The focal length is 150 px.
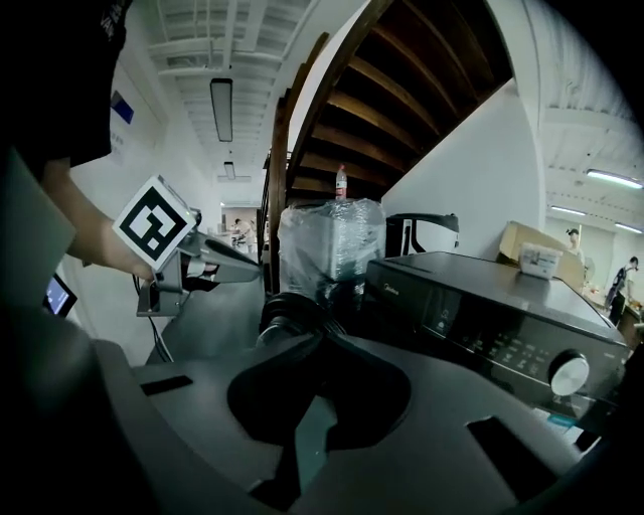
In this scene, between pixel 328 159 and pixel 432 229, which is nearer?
pixel 432 229

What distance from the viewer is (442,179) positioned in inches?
47.52

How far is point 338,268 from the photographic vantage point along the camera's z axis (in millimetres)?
749

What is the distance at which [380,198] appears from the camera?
1931 mm

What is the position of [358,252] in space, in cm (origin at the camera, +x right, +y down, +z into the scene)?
(17.4, -3.2, 76.7)

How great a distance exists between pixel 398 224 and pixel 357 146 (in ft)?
2.610

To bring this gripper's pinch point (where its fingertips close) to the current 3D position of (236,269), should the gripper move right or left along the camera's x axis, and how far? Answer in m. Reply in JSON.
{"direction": "left", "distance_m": 0.107}

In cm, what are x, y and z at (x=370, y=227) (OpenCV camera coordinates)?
(24.5, -16.9, 78.3)

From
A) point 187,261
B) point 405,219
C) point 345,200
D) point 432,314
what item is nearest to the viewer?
point 187,261

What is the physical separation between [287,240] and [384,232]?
0.609m

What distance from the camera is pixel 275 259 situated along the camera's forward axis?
1.526m

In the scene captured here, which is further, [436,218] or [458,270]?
[436,218]

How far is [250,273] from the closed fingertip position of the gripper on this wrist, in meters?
0.136

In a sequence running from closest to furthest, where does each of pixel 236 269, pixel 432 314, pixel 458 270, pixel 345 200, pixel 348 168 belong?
pixel 236 269 → pixel 432 314 → pixel 458 270 → pixel 345 200 → pixel 348 168

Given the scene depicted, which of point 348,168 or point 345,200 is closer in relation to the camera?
point 345,200

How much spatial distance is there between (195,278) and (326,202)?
2.105 feet

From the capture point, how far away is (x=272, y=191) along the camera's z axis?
4.570 feet

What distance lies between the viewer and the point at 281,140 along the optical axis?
1265 mm

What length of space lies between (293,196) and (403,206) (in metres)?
1.291

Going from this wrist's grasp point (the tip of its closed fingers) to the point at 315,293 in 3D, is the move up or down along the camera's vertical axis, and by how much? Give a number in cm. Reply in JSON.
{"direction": "down", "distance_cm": 12.4}

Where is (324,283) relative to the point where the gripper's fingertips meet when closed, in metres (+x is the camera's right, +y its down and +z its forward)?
(0.005, 0.068, 0.656)

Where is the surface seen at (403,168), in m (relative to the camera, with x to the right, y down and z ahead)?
(0.914, -1.066, 1.510)

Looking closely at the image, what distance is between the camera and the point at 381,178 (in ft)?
5.425

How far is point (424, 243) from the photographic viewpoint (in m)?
1.061

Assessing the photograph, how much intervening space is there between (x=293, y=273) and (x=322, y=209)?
42.5 cm

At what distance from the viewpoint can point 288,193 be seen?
1.506m

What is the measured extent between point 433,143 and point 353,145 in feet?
2.981
